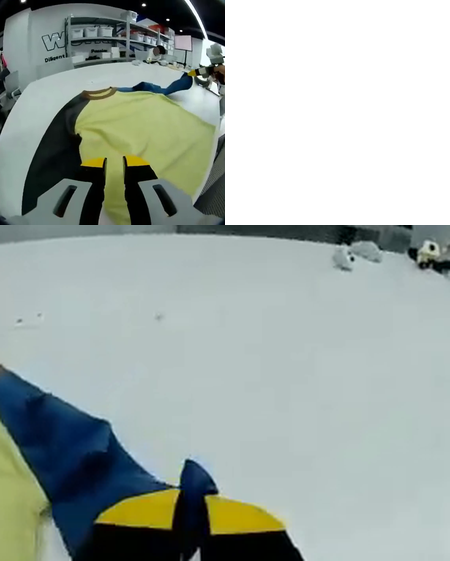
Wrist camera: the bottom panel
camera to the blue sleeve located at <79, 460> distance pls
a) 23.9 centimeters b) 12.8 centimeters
a)
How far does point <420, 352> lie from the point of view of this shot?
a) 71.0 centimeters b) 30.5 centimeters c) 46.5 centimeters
c)
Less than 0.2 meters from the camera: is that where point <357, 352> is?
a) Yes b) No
b)
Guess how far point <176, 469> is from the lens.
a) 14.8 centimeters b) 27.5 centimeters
b)
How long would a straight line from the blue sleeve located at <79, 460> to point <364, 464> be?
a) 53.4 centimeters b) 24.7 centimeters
b)
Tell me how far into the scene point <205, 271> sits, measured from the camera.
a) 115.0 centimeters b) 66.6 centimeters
b)
